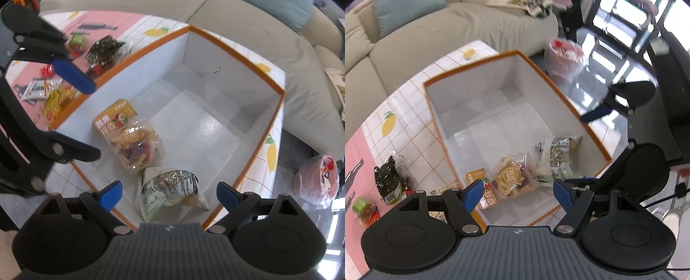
What distance is the spot at pixel [105, 214] from the camera at? Tell me briefly.
Maybe 65 millimeters.
What's the 3D distance the yellow packet at [57, 101] to the white packet at [37, 88]? Tell me briefly.
145 millimeters
Which is nearer in depth, the white packet at [37, 88] or the yellow packet at [57, 101]? Tell me briefly.
The yellow packet is closer.
